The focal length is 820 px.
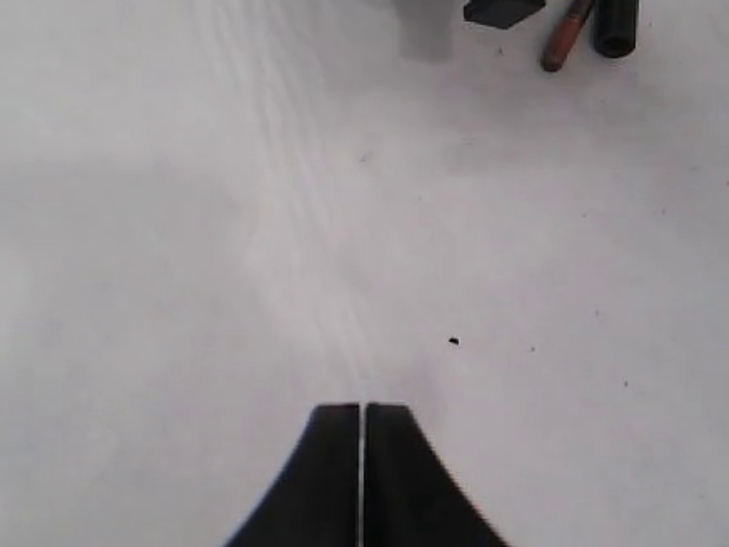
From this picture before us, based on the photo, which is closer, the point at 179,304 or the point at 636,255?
the point at 179,304

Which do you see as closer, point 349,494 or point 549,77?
point 349,494

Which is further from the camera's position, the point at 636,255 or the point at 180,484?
the point at 636,255

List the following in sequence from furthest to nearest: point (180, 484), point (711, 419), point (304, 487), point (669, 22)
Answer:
point (669, 22) > point (711, 419) > point (180, 484) > point (304, 487)

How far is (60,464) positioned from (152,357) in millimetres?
44

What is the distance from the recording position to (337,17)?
0.362m

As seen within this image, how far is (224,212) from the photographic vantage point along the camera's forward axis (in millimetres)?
312

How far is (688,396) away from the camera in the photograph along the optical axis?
33.9 centimetres

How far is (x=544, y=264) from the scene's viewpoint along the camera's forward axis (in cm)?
34.4

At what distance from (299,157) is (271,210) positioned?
0.090 feet

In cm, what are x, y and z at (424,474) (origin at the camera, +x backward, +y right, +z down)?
(-9.4, 0.7, 2.3)

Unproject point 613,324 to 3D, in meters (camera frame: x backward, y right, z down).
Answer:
(-0.342, 0.102, 0.021)

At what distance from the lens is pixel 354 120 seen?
344mm

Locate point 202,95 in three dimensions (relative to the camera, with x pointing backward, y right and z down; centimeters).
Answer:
(-32.8, -6.5, -7.1)

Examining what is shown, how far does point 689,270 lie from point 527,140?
90 millimetres

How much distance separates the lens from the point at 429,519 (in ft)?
0.279

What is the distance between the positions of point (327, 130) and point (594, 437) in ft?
0.529

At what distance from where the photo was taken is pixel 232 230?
0.310m

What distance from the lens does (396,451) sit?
3.92 inches

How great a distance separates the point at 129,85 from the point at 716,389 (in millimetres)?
267

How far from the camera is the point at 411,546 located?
0.080 meters

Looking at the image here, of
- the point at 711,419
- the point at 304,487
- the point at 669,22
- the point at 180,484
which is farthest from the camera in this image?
the point at 669,22

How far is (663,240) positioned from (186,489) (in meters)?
0.228
